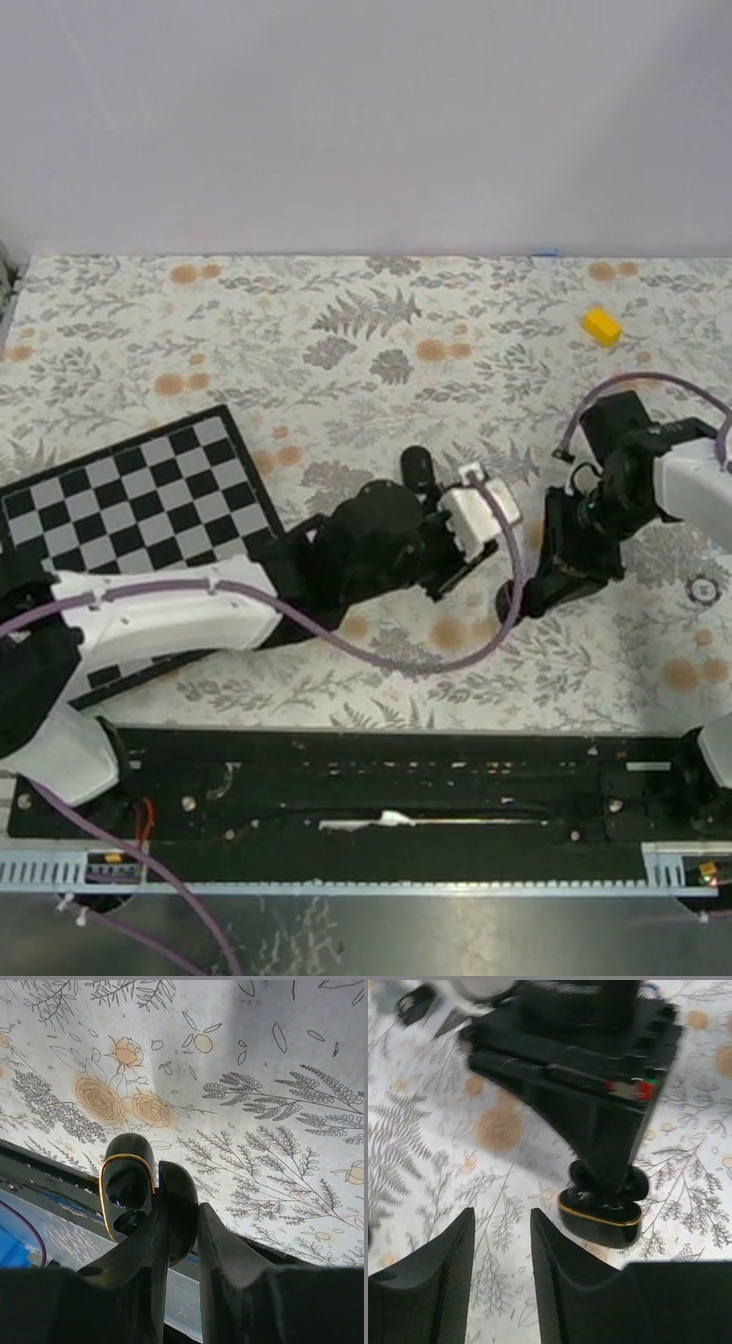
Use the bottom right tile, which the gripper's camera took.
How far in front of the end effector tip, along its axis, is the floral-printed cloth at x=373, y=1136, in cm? 15.9
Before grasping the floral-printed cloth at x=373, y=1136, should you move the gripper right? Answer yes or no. no
